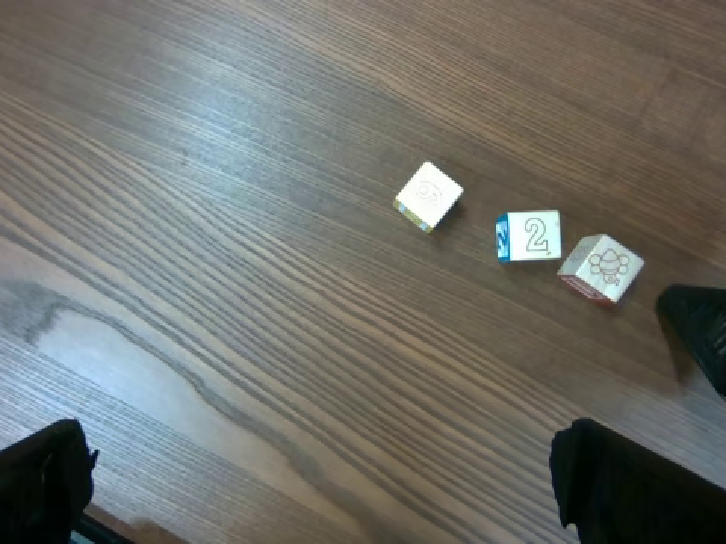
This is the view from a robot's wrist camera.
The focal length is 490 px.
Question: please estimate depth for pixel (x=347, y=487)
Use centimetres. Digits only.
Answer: 32.5

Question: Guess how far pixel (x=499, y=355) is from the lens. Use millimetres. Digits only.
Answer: 327

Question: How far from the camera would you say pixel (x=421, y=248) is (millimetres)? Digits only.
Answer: 329

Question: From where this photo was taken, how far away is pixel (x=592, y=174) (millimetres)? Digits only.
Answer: 330

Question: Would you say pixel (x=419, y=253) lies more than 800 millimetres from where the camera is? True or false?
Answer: False.

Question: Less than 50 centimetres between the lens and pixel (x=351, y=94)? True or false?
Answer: True.

